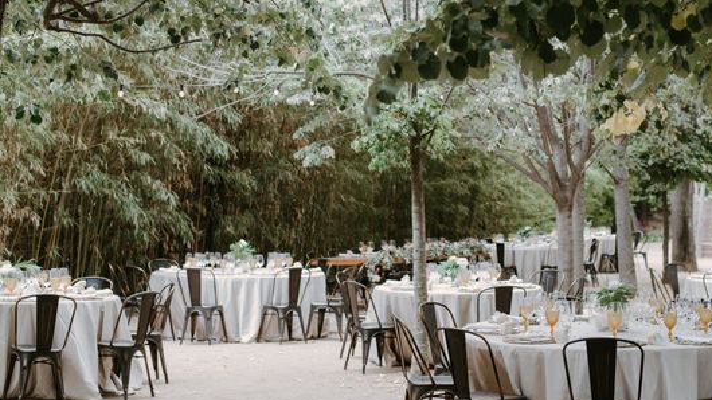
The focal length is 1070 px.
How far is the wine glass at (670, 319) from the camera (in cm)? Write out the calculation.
Opposite edges: (668, 304), (672, 340)
Real size ~ 21.9 cm
Apparent size = sqrt((672 - 668)**2 + (340 - 304)**2) = 36 px
Depth = focal length * real size / apparent size = 1070 * 21.9 / 36 = 650.9 cm
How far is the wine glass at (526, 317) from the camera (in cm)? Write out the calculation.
Opposite edges: (525, 304), (525, 331)
Real size ~ 17.4 cm
Apparent size = 331 - 304 = 27 px
Depth = focal length * real size / apparent size = 1070 * 17.4 / 27 = 689.6 cm
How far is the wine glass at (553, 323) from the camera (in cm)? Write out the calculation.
Opposite edges: (552, 301), (552, 341)
Real size ~ 24.8 cm
Apparent size = 341 - 301 = 40 px
Depth = focal length * real size / apparent size = 1070 * 24.8 / 40 = 663.4 cm
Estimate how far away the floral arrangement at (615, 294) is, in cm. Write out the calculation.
Opposite edges: (596, 297), (634, 294)
Real size ~ 25.2 cm
Apparent size = sqrt((634 - 596)**2 + (297 - 294)**2) = 38 px
Depth = focal length * real size / apparent size = 1070 * 25.2 / 38 = 709.6 cm
